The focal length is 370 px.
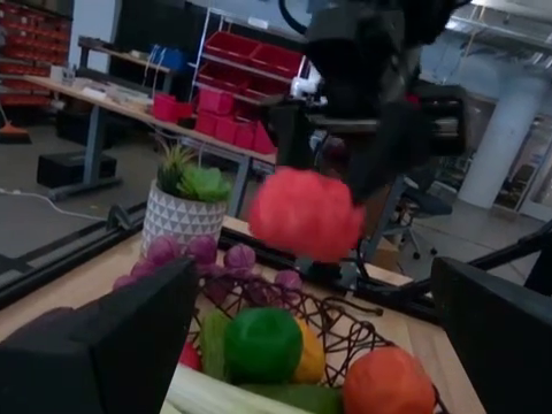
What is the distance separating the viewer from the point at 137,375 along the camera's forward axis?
0.072 meters

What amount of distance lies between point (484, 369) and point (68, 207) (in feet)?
9.698

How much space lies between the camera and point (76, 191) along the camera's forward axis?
285.1 cm

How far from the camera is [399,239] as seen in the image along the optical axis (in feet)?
11.829

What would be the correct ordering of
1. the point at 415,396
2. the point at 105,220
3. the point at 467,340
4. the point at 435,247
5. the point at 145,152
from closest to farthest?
the point at 467,340, the point at 415,396, the point at 105,220, the point at 435,247, the point at 145,152

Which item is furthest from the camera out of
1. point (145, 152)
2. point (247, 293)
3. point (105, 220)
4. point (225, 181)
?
point (145, 152)

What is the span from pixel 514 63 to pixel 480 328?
19.837 ft

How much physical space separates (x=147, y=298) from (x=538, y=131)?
20.495ft

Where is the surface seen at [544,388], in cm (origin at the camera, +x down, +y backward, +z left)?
(3.3, -6.6, -4.9)

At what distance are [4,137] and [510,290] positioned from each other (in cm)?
430.6

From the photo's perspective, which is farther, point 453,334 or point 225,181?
point 225,181

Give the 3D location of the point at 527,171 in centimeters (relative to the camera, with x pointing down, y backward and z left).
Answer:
(-49.6, -513.6, -355.9)

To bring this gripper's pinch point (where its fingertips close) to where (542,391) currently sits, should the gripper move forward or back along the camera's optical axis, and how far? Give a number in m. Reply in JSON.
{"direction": "back", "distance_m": 0.043}

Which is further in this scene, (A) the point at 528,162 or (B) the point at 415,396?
(A) the point at 528,162

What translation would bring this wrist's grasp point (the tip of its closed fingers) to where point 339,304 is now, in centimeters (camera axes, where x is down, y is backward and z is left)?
(15.2, -54.7, -10.0)

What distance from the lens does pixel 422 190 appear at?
136.67 inches

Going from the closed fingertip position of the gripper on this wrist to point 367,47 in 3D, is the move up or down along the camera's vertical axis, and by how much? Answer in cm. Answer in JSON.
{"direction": "up", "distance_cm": 14.0}

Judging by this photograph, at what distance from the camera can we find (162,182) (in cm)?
60.9

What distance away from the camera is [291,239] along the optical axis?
0.827 ft

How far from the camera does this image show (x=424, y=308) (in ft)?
2.285

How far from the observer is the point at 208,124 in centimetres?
221.0

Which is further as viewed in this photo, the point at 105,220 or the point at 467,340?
the point at 105,220

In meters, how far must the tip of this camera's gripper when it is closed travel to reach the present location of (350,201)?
0.153

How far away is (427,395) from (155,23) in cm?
510.4

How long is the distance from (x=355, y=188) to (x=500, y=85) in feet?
19.016

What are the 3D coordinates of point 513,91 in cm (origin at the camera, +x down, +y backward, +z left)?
(-156.9, -493.9, -322.6)

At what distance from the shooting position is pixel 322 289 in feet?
2.283
